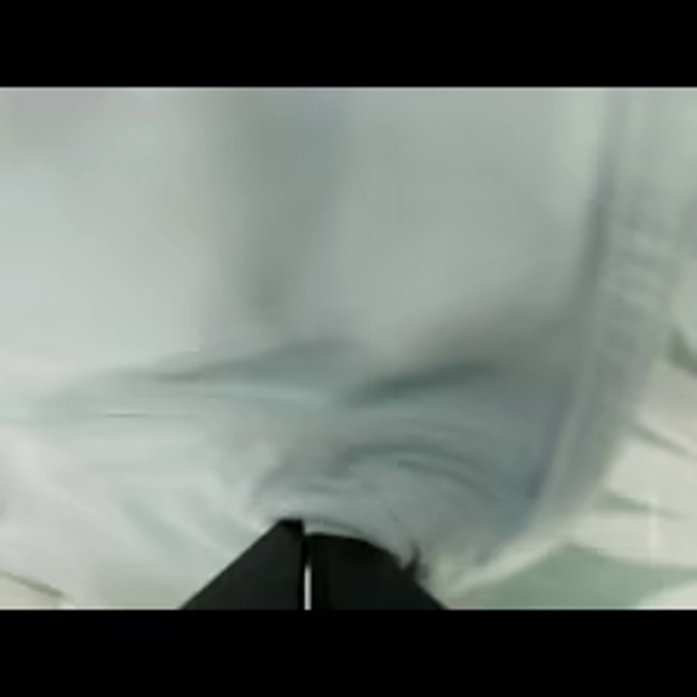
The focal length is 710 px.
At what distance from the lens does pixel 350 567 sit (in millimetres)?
150

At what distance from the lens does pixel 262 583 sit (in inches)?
5.57
